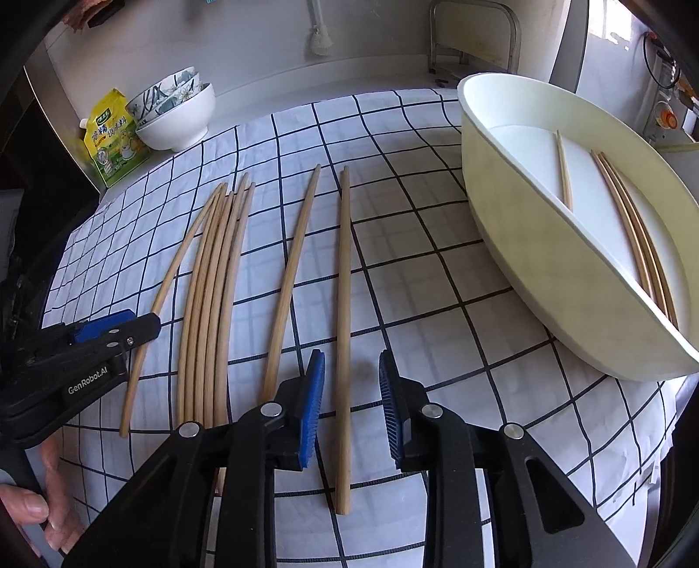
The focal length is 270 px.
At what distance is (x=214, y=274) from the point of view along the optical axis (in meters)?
0.172

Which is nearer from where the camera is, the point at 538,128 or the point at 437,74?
the point at 538,128

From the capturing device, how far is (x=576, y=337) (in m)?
0.096

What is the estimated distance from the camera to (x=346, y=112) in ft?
0.797

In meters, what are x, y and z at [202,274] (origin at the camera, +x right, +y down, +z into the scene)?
(-0.108, -0.017, 0.173)

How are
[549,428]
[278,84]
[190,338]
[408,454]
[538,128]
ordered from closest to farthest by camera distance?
[408,454]
[549,428]
[190,338]
[538,128]
[278,84]

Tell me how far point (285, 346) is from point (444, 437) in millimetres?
103

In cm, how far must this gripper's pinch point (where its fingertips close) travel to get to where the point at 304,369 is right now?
2.7

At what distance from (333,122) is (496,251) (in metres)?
0.223

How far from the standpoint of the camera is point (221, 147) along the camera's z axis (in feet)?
0.827

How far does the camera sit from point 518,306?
0.451ft

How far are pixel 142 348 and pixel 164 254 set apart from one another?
0.296ft

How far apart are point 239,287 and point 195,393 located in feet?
0.246

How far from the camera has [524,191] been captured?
8.2 centimetres

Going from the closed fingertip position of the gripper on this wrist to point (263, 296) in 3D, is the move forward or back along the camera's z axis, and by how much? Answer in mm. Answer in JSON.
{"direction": "forward", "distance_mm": 33}

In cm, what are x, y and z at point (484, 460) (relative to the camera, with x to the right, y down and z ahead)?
(4.0, 4.9, 6.2)

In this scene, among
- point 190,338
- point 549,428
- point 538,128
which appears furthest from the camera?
point 538,128

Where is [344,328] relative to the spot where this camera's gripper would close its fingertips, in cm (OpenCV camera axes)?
(-0.5, -2.0, 1.5)

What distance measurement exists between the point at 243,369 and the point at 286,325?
0.120ft

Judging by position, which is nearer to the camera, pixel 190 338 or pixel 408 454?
pixel 408 454

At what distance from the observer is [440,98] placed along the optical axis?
8.94 inches

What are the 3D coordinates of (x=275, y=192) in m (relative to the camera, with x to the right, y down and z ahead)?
(-0.064, -0.090, 0.210)

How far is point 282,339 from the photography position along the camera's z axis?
0.146m

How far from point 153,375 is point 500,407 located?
0.709ft

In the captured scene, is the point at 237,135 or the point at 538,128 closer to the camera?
the point at 538,128

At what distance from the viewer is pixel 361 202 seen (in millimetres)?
191

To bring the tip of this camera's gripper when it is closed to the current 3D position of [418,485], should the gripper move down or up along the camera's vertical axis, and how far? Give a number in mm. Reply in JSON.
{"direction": "down", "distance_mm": 53}
